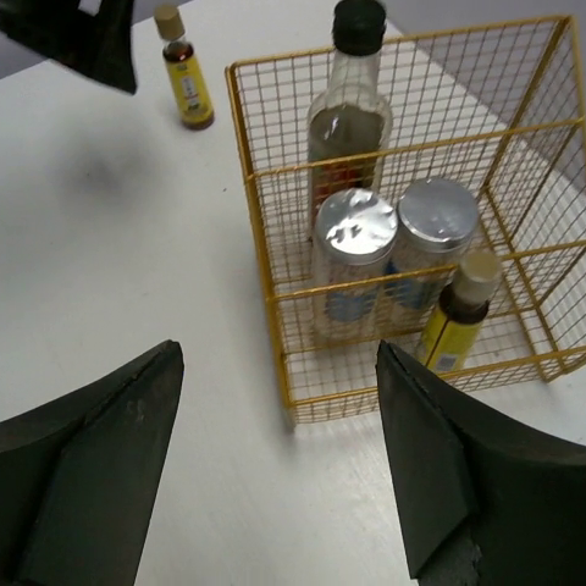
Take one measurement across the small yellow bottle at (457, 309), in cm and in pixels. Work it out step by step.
Real size ≈ 3.4 cm
Opposite edges: (438, 301), (481, 321)
Apparent size = √((481 − 438)² + (321 − 301)²) = 47 px
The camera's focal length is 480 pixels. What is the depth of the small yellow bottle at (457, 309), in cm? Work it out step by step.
Distance = focal length × real size ÷ apparent size = 480 × 3.4 ÷ 47 = 34.7 cm
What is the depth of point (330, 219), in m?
0.338
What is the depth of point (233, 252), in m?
0.548
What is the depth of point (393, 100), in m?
0.640
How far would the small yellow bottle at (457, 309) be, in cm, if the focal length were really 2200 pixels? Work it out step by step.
Distance = focal length × real size ÷ apparent size = 2200 × 3.4 ÷ 47 = 159.1 cm
